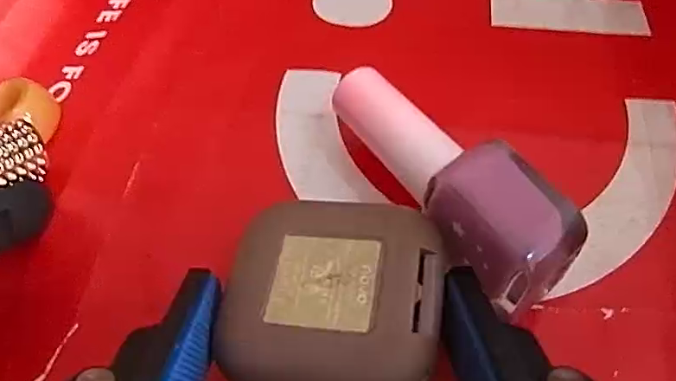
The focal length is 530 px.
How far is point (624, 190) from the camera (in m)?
0.14
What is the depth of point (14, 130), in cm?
16.4
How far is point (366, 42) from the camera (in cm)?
19.4
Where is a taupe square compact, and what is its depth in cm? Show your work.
Pixel: (331, 303)
Endpoints: (225, 290), (440, 316)
Apparent size = sqrt((440 - 225)**2 + (316 - 290)**2) = 217 px
Actual size ~ 4.7 cm
Depth = focal length * actual size / apparent size = 530 * 4.7 / 217 = 11.5 cm
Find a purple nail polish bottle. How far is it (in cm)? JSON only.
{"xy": [464, 190], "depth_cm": 11.2}
